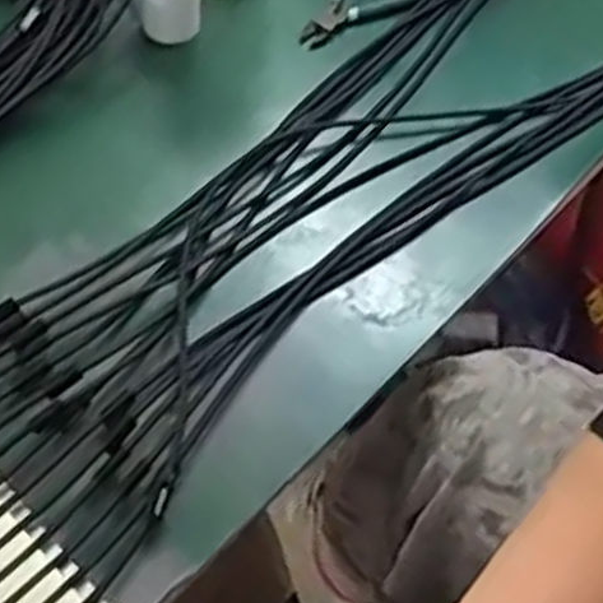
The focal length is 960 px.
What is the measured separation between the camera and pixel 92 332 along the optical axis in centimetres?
50.1

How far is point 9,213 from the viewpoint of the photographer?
1.841ft

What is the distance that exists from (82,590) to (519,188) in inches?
13.32

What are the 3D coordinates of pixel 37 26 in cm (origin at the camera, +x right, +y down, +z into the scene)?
(-17.3, -18.0, 60.5)

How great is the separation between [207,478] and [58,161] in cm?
23.4

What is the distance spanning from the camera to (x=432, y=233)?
56.6 centimetres

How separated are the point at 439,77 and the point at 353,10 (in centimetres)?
8.3

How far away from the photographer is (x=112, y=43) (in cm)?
65.2

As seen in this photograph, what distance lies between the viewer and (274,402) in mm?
508

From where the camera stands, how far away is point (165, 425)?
0.482 m

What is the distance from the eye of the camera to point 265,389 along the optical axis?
20.07 inches

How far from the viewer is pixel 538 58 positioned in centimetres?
70.4

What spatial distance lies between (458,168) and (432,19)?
5.42 inches

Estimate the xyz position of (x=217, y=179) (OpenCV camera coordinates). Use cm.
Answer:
(-5.2, -7.7, 58.7)

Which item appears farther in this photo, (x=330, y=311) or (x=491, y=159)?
(x=491, y=159)

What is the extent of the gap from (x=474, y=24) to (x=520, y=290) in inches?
11.65

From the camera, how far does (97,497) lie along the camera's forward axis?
46.5cm

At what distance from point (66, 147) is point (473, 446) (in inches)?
12.17

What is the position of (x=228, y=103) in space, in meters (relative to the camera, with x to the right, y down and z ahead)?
(-0.049, -0.133, 0.628)

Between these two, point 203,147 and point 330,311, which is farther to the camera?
point 203,147
